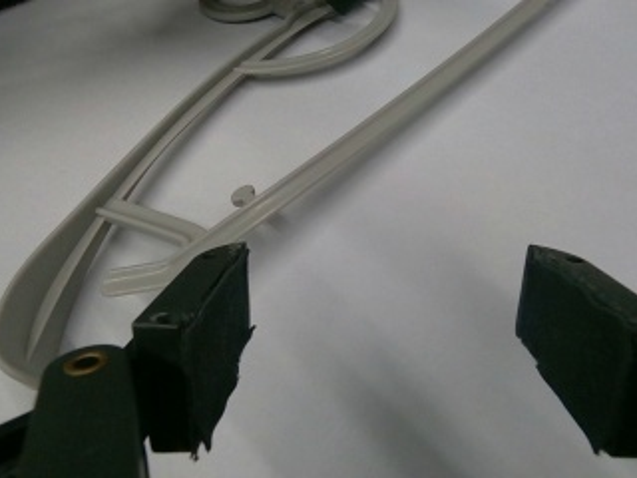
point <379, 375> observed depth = 14.4 centimetres.
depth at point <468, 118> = 20.6 centimetres.
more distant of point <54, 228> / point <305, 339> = Point <54, 228>.
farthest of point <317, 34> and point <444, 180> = Point <317, 34>.
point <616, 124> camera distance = 19.5 centimetres.
